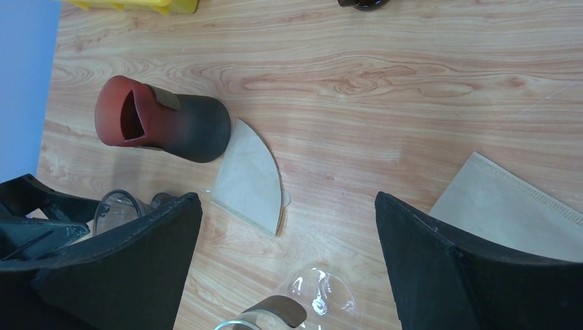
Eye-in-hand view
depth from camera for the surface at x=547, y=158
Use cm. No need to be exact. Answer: 23 cm or so.
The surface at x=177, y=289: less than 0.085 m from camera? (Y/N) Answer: N
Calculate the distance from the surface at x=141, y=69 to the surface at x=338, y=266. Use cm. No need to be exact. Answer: Just about 44 cm.
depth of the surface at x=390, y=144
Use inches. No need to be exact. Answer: I'd say 11 in.
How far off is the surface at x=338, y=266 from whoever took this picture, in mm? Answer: Close to 307 mm.
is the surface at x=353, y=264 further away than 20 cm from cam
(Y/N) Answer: Y
